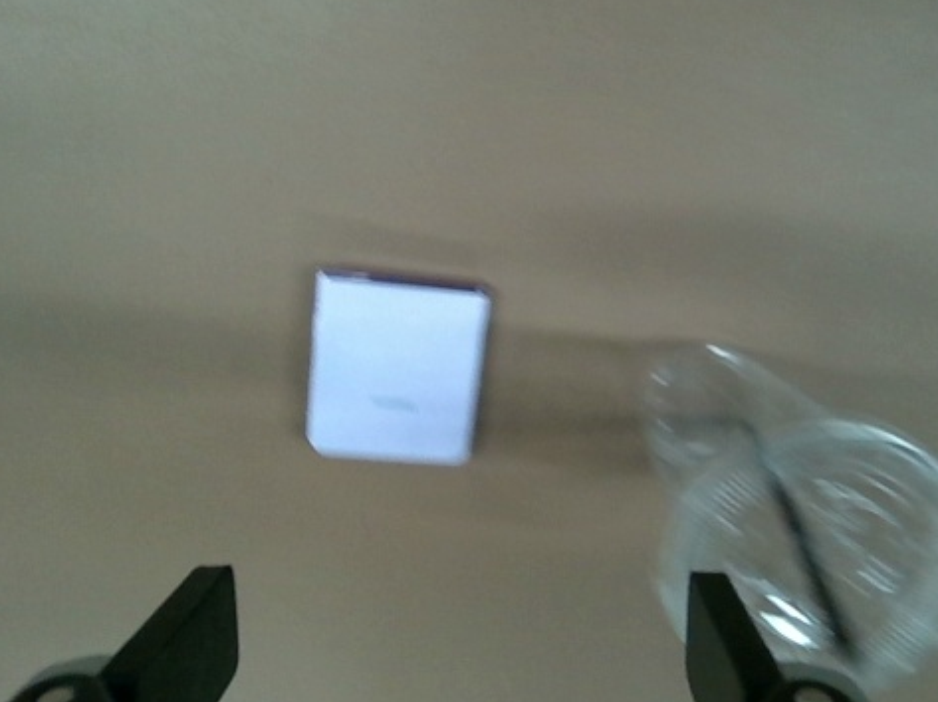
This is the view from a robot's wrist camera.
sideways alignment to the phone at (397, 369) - Left by 0.044 m.
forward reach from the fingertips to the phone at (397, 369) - 0.194 m.
